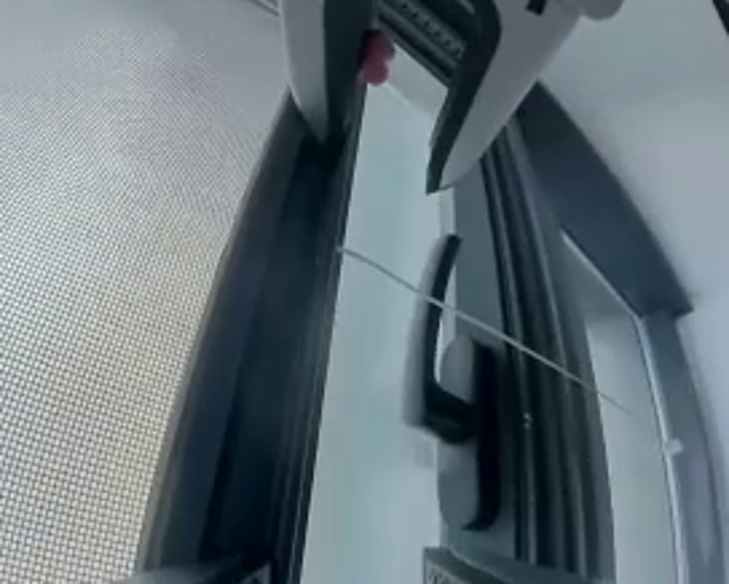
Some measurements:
Compared to point (317, 65), how much farther from the lens is point (446, 397)? Measure in inches. No need to be exact.
=> 2 inches
What's nearer the camera in this picture, point (607, 221) or point (30, 435)?
=> point (30, 435)
Camera distance of point (379, 285)? Measure in inches. No need to be exact.
=> 11 inches
Check the photo: how much farther is point (582, 531) than point (54, 448)? Measure in inches. No need to be exact.
=> 2 inches
In three-dimensional space, how far apart are point (446, 397) and point (54, 448)? Measure in inches. No need to be exact.
=> 7 inches
